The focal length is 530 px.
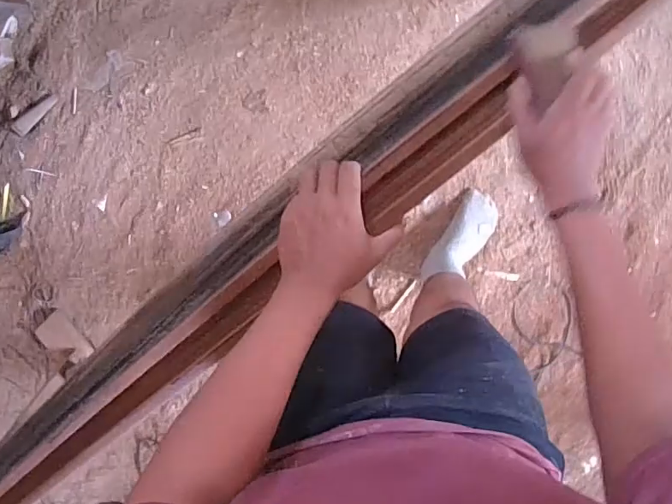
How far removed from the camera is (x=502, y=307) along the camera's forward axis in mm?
1396

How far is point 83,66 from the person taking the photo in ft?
4.09

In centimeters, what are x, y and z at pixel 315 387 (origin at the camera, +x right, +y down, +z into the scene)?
(-2.4, 16.0, 60.7)

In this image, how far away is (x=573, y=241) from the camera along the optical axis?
0.47m

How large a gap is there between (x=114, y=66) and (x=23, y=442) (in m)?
0.97

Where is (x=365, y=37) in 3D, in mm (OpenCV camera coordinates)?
(74, -523, 1210)

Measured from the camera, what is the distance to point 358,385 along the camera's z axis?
0.62m

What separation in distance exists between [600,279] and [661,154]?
109.9cm

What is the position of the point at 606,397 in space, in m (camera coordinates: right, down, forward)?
(0.244, 0.130, 0.416)

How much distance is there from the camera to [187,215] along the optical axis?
137.6 centimetres

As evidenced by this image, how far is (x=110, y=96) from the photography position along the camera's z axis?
4.192 feet

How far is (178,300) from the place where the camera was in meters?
0.65

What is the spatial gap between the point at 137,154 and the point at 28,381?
0.90 m

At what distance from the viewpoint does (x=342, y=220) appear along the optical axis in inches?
21.11

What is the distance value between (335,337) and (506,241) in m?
0.79

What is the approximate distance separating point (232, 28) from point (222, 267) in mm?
846

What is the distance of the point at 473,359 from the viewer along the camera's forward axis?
66.4 cm
